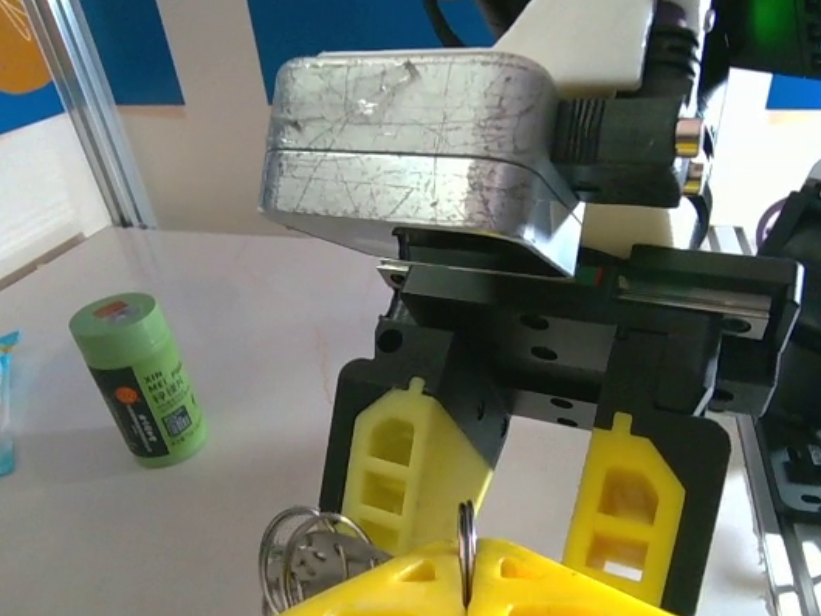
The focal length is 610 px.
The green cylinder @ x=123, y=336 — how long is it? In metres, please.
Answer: 0.114 metres
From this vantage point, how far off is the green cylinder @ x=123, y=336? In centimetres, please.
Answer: 34.8 centimetres
